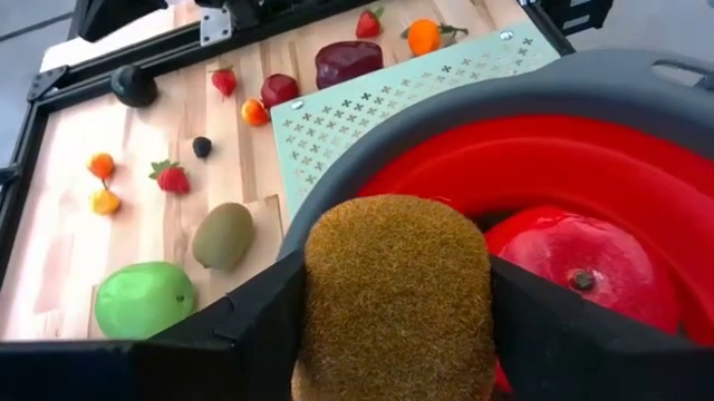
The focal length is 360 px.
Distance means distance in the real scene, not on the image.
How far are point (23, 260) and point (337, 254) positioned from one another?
21.51 inches

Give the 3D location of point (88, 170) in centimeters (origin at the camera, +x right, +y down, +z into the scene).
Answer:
(-37.8, -4.7, 49.8)

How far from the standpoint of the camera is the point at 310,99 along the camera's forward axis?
0.29 metres

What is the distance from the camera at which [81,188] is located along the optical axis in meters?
0.48

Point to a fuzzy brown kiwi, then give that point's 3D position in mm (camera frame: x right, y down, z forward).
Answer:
(397, 295), at (9, 22, 89)

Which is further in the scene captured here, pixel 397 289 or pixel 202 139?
pixel 202 139

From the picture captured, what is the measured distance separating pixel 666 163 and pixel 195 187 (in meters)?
0.45

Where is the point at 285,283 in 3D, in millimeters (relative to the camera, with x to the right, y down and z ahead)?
(-17, 18, 82)

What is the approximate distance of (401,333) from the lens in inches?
3.39

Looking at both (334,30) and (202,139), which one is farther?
(334,30)

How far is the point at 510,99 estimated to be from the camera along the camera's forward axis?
154mm

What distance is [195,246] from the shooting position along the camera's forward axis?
35.9cm

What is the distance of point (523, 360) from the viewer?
0.264ft

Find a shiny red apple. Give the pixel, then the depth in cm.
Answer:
[580,267], 13.0 cm

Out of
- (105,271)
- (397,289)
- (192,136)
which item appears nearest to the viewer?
(397,289)

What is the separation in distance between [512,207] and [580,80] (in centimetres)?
6.5

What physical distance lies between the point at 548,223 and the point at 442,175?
0.172ft

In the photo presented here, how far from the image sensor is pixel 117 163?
0.49 m

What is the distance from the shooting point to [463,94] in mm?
157
